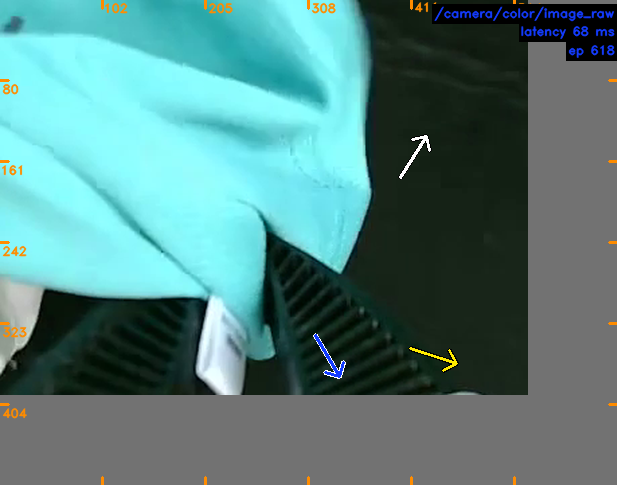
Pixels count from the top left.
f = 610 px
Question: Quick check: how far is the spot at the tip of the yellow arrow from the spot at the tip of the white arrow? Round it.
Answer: 3 inches.

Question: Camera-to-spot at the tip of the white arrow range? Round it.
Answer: 7 inches.

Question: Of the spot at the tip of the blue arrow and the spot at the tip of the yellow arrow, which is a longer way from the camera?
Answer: The spot at the tip of the yellow arrow.

